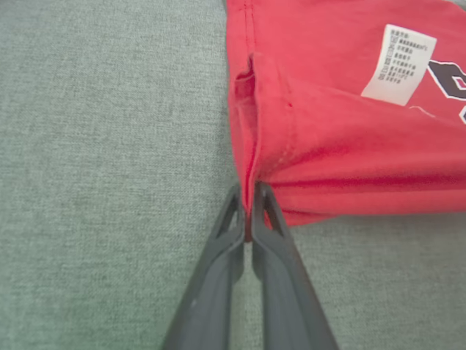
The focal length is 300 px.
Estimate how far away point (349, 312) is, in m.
0.117
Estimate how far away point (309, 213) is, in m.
0.125
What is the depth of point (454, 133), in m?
0.145
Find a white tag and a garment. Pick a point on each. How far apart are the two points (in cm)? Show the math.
White tag: pixel (408, 46), depth ≈ 12.7 cm
Garment: pixel (356, 155), depth ≈ 12.9 cm
Offset in the image plane ≈ 5.2 cm
Depth offset = 12.9 − 12.7 = 0.2 cm
Distance = √(offset in the image plane² + depth offset²) = √(5.2² + 0.2²) = 5.2 cm
